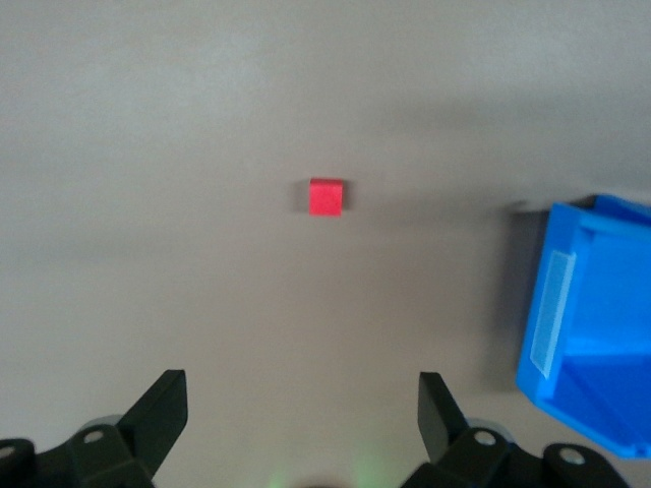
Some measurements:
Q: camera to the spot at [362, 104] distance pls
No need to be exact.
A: 41 cm.
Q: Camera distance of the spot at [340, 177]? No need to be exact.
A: 44 cm.
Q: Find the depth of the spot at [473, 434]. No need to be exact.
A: 11 cm.
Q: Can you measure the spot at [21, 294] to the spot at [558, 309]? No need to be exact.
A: 64 cm.
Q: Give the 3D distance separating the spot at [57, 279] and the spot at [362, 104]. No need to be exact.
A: 42 cm.
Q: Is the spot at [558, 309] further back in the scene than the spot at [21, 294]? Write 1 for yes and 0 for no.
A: 0
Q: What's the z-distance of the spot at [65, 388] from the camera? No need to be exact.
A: 54 cm.
